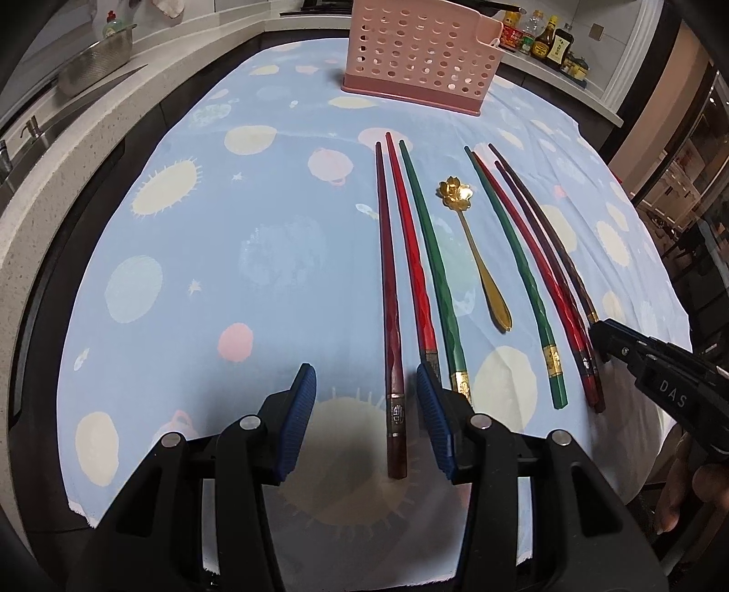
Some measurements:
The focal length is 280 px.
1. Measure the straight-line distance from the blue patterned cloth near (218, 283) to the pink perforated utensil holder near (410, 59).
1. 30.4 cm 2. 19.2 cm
1.
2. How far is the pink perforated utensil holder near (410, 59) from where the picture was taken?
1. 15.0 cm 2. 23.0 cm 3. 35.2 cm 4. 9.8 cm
2.
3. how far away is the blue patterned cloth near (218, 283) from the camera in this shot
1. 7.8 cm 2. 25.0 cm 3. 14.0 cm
3.
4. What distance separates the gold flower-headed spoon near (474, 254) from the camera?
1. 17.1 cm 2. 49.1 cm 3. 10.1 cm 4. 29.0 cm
1.
